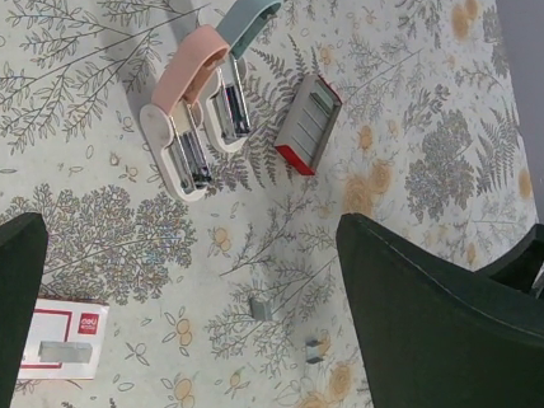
Taken left-right from the claw, the pink stapler is located 0.6 in left.
Measured left/right from the fingertips, the red-and-white box at (x=66, y=320) sits 2.5 in left.
Counting only the direction the gripper points, the pink stapler is ahead of the jaw tips by 5.0 in.
The approach depth from the fingertips to the red-and-white box at (x=66, y=320) is about 1.0 in.
